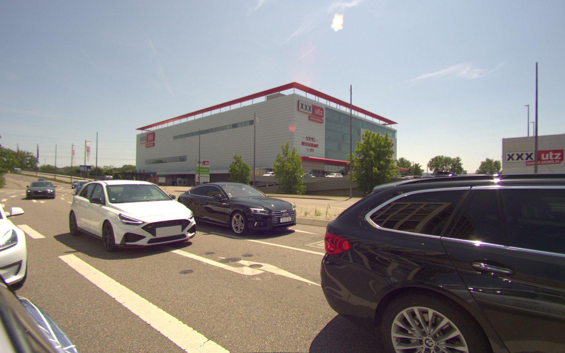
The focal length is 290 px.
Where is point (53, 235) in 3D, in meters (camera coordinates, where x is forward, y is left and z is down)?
(8.04, 6.14, 1.59)

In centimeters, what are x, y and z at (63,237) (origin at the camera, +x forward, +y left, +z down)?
(769, 563, 157)

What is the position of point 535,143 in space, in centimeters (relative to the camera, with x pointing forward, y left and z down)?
(2853, -2497, -307)

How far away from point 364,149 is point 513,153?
1447cm

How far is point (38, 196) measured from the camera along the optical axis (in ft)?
76.0

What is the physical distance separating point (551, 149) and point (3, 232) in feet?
124

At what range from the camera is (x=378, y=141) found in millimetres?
34021

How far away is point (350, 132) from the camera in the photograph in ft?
100

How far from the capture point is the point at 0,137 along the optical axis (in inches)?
2264

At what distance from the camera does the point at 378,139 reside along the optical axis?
1357 inches

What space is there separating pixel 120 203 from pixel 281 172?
36.7 metres

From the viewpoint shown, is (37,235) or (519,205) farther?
(37,235)

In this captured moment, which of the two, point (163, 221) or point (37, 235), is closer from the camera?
point (163, 221)

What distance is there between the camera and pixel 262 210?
749cm

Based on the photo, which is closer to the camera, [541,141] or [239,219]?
[239,219]

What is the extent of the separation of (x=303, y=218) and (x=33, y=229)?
8437 millimetres

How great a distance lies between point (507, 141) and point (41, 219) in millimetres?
38015

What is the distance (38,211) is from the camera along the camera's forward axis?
1480 centimetres

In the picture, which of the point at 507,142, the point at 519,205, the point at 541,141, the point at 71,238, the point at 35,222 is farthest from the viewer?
the point at 507,142

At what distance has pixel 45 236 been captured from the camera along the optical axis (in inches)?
310

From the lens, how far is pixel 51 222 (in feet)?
34.5

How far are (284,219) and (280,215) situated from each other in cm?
13

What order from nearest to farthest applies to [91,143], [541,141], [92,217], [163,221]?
[163,221] < [92,217] < [541,141] < [91,143]
